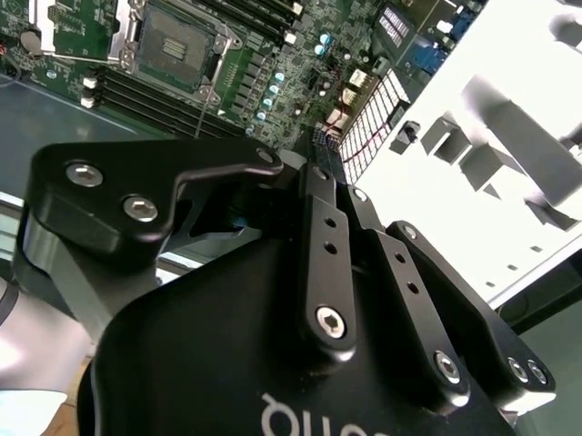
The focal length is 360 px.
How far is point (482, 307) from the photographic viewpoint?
10.5 centimetres

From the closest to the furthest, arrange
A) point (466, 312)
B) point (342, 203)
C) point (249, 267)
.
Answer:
1. point (249, 267)
2. point (466, 312)
3. point (342, 203)

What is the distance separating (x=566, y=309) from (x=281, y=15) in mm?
2018

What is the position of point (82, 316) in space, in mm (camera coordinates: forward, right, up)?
(73, -42, -20)

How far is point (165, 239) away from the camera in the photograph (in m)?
0.074

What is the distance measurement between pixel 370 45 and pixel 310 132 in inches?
7.09

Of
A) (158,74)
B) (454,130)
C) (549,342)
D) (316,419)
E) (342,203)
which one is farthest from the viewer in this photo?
(549,342)

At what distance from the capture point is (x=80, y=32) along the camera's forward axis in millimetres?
309

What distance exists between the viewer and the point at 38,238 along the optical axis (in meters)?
0.075

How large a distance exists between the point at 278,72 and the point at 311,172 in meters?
0.220

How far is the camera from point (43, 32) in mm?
263

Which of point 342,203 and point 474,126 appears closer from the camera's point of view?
point 342,203

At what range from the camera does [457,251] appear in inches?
18.55

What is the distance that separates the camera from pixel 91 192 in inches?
2.83

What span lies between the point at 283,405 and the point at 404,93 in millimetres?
215

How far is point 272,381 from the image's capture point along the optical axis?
6.3 centimetres

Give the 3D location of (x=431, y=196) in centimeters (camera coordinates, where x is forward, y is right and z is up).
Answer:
(41.9, 16.6, 2.3)

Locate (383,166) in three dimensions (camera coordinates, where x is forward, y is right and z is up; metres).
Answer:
(0.205, 0.053, 0.028)

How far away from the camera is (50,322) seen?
405mm

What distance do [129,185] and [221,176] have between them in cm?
2.8

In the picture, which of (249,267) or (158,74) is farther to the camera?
(158,74)

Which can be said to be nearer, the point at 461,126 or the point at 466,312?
the point at 466,312

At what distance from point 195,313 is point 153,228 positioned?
0.76 inches
